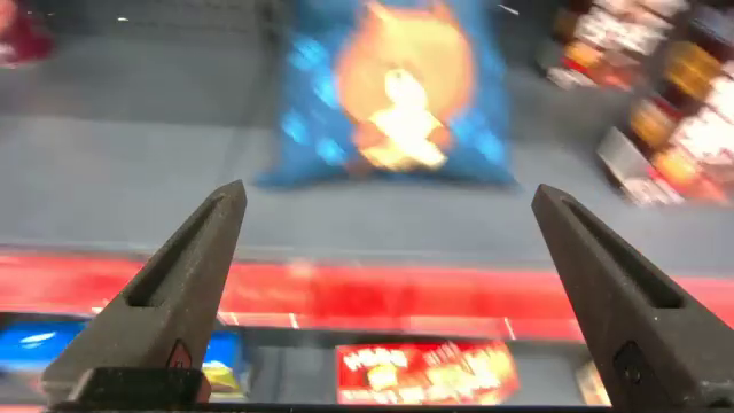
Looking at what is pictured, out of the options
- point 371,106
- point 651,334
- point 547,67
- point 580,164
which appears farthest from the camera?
point 547,67

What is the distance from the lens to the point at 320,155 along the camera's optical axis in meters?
0.229

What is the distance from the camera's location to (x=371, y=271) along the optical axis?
0.239 metres

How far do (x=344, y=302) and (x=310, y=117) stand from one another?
12.1cm

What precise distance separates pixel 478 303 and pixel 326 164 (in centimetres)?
13.7

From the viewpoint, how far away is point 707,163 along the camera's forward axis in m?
0.259

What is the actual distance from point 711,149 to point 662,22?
0.180 meters

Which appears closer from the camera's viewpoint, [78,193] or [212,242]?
[212,242]

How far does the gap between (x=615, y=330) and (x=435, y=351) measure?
1.471 ft

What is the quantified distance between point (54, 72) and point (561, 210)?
44.9 cm

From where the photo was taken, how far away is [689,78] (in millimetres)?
231

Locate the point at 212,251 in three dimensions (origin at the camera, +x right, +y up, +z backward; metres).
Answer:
(-0.039, -0.011, -0.096)

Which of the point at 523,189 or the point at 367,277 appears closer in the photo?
the point at 367,277

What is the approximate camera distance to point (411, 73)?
20.6 cm

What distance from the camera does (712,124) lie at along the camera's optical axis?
0.772ft

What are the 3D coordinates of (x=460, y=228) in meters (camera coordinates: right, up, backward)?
(0.065, -0.015, -0.257)

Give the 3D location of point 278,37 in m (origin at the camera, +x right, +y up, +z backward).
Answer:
(-0.091, 0.178, -0.394)

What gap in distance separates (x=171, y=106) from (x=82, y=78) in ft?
0.340

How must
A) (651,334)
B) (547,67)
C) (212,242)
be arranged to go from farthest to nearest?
(547,67), (212,242), (651,334)

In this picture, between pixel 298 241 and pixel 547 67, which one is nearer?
pixel 298 241

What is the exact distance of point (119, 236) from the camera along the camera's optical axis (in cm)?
24.1

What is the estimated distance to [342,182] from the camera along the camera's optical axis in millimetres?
276

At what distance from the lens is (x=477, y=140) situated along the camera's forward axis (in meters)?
0.236
